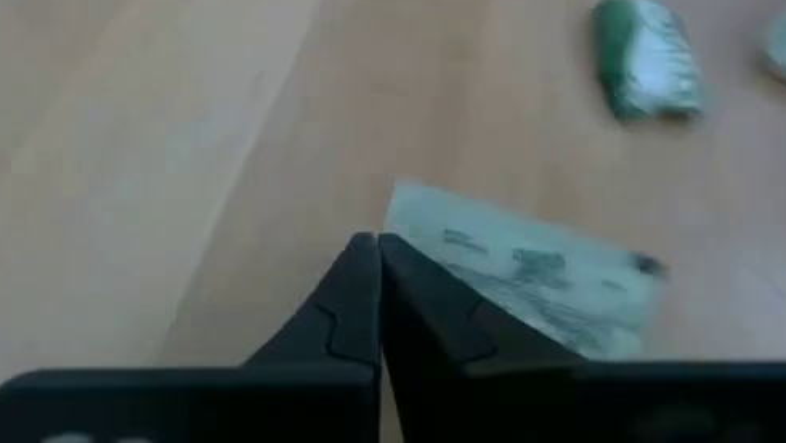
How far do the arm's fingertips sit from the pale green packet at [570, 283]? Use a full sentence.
From the end effector fingertips to the pale green packet at [570, 283] it is 1.8 in.
